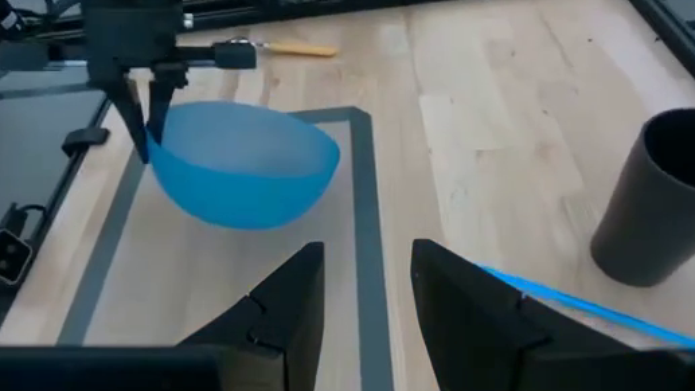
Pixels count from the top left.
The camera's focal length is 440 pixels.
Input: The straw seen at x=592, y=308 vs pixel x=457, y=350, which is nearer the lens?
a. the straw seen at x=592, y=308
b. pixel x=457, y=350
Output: b.
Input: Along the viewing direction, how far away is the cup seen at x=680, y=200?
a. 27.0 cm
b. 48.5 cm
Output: a.
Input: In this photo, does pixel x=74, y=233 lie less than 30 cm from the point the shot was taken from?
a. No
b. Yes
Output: a.
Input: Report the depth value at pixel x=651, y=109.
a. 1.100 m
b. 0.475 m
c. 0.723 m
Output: b.
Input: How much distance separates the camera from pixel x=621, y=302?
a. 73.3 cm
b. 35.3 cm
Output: b.
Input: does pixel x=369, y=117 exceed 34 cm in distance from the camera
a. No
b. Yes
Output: b.
